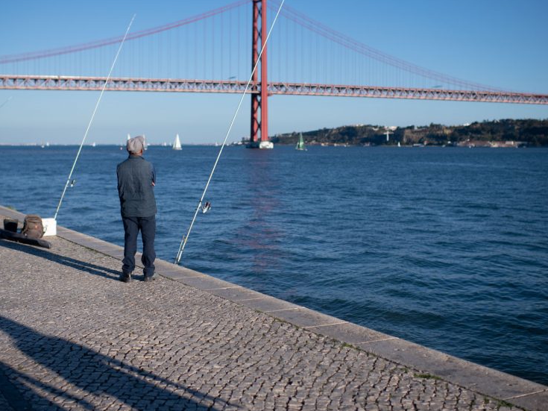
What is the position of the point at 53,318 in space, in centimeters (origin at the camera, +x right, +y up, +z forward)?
(-170, -87, 462)

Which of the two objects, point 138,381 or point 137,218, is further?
point 137,218

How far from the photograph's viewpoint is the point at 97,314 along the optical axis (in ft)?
15.6

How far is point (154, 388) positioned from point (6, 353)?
3.82 ft

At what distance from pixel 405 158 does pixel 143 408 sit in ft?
245

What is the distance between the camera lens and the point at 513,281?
9061 millimetres

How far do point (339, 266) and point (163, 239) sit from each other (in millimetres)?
4387

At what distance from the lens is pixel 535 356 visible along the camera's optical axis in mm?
5886

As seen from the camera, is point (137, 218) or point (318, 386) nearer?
point (318, 386)

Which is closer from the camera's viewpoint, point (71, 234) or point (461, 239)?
point (71, 234)

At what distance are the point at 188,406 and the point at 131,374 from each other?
572mm

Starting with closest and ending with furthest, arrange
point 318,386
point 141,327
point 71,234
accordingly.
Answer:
point 318,386 → point 141,327 → point 71,234

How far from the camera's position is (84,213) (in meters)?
17.4

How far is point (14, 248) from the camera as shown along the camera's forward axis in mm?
7731

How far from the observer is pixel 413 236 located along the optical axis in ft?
44.0

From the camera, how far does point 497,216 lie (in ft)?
57.0

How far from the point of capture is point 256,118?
70479mm

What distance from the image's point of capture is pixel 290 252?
36.2 ft

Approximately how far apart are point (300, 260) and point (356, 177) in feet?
86.2

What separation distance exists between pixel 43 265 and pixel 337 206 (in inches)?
549

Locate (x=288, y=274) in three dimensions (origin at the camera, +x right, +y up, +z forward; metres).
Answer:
(0.21, -1.04, 9.13)

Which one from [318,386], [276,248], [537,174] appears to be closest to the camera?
[318,386]

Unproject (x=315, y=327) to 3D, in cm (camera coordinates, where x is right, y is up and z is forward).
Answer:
(30, -89, 443)
